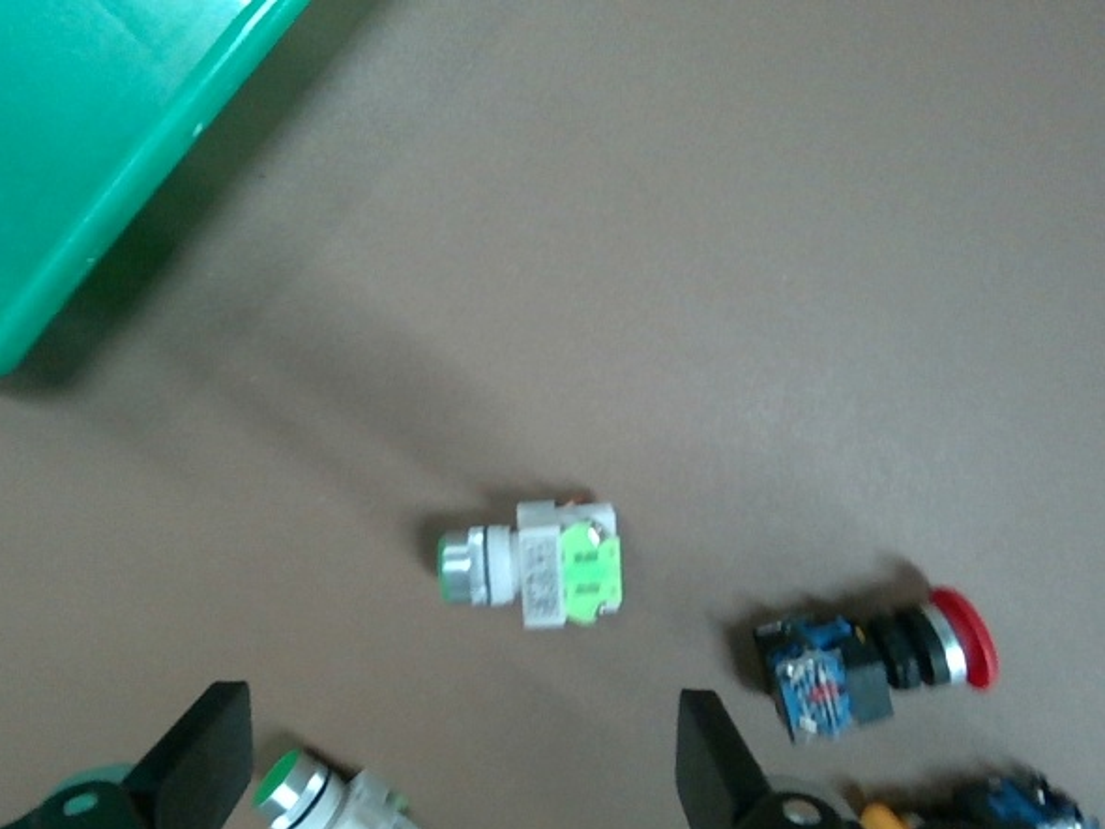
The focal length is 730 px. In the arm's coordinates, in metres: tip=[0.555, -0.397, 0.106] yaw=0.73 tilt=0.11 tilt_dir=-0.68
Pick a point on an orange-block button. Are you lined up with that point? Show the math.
Orange-block button: pixel (338, 824)
Where the gripper would land: (476, 589)
Gap right in the picture: about -0.056 m
Gap up in the picture: about -0.095 m
Picture right, in the arm's axes = (cos(yaw), sin(yaw)) = (cos(0.73), sin(0.73)) = (0.745, 0.667)
Picture up, in the arm's axes = (-sin(yaw), cos(yaw)) = (-0.667, 0.745)
Move = gap right * picture right + gap up * picture up = -0.056 * (0.745, 0.667) + (-0.095) * (-0.667, 0.745) = (0.022, -0.108) m
Goal = tip + move = (0.555, -0.397) + (0.022, -0.108) = (0.577, -0.505) m
Distance to move = sqrt(0.022^2 + (-0.108)^2) = 0.110 m
Lined up (within 0.02 m)? 0.110 >= 0.02, so no
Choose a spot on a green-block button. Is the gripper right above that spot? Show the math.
Green-block button: pixel (534, 562)
Where the gripper would land: (476, 589)
Gap right in the picture: about 0.019 m
Gap up in the picture: about 0.011 m
Picture right, in the arm's axes = (cos(yaw), sin(yaw)) = (cos(0.73), sin(0.73)) = (0.745, 0.667)
Picture up, in the arm's axes = (-sin(yaw), cos(yaw)) = (-0.667, 0.745)
Move = gap right * picture right + gap up * picture up = 0.019 * (0.745, 0.667) + 0.011 * (-0.667, 0.745) = (0.007, 0.021) m
Goal = tip + move = (0.555, -0.397) + (0.007, 0.021) = (0.562, -0.376) m
Distance to move = sqrt(0.007^2 + 0.021^2) = 0.022 m
Lined up (within 0.02 m)? 0.022 >= 0.02, so no
